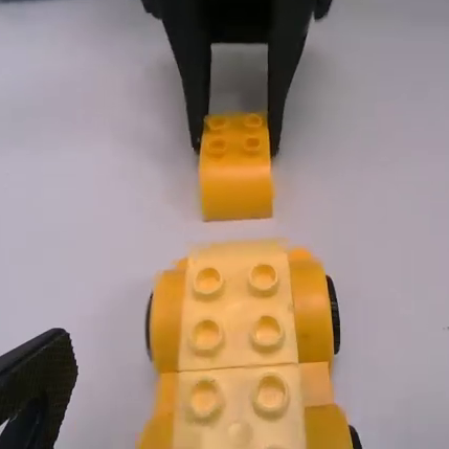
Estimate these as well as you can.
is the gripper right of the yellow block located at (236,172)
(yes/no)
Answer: Yes
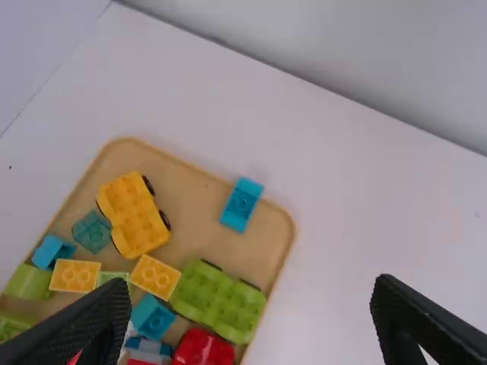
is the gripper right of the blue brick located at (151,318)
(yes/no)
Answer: Yes
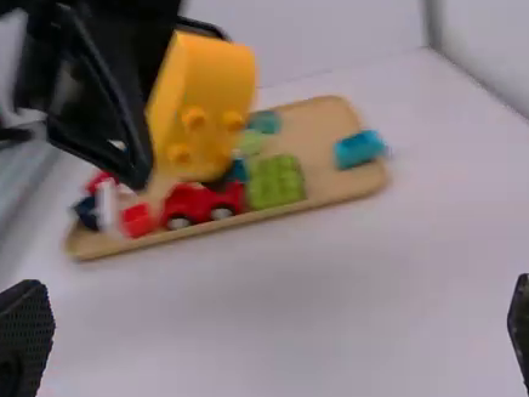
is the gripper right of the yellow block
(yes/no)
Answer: Yes
